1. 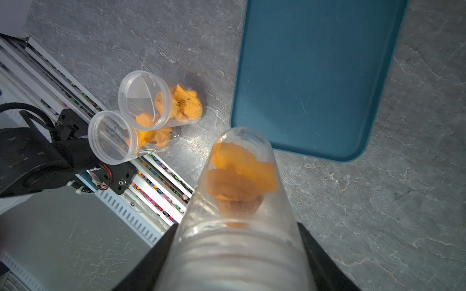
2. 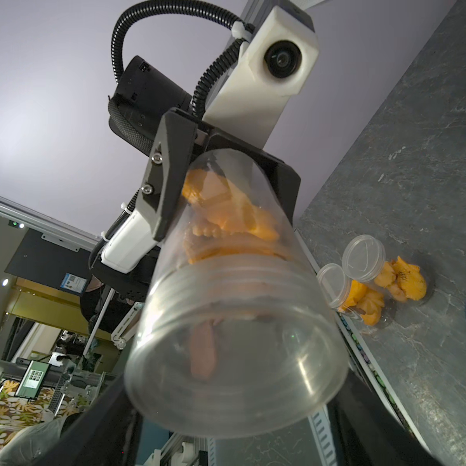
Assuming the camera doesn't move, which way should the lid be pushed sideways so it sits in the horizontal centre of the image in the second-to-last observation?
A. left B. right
B.
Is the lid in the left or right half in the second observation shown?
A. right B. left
A.
